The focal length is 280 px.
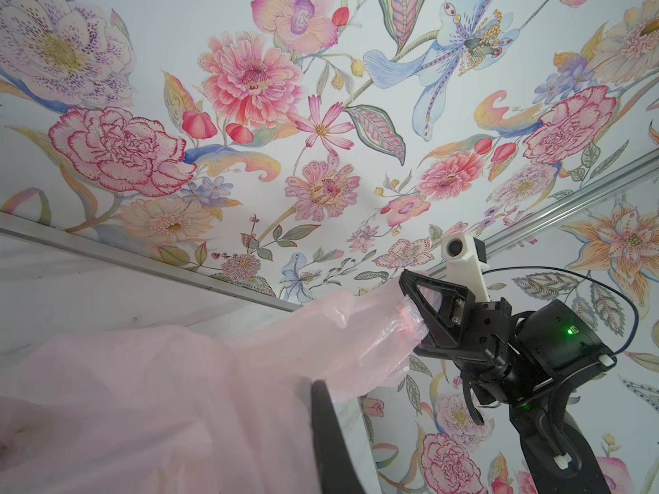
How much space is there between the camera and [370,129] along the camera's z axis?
42.9 centimetres

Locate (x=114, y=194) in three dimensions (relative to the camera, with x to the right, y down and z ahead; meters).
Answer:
(-0.315, -0.072, 0.383)

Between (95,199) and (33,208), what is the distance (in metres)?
0.079

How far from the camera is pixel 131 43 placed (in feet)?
0.863

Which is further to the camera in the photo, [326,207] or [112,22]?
[326,207]

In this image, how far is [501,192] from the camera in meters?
0.641

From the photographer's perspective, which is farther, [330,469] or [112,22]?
[112,22]

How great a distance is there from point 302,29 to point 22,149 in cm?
35.6

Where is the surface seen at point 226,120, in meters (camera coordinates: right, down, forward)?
(-0.136, -0.156, 0.353)

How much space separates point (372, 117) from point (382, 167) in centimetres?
10.1

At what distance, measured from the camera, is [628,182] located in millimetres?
666

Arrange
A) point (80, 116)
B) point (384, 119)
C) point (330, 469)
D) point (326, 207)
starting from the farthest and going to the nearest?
point (326, 207)
point (384, 119)
point (80, 116)
point (330, 469)

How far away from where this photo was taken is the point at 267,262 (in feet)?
2.072

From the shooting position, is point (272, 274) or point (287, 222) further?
point (272, 274)

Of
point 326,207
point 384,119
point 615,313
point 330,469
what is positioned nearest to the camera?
point 330,469

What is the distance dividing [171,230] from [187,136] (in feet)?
0.596

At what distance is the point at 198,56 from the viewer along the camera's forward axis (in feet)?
0.946

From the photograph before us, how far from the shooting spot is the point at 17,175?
1.062ft

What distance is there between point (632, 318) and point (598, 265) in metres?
0.111

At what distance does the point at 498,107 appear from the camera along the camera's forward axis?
0.458 m

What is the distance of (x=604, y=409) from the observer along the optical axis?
0.590 metres

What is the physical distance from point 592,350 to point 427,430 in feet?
1.899

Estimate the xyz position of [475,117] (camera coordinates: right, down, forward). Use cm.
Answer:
(23.5, -19.8, 46.2)
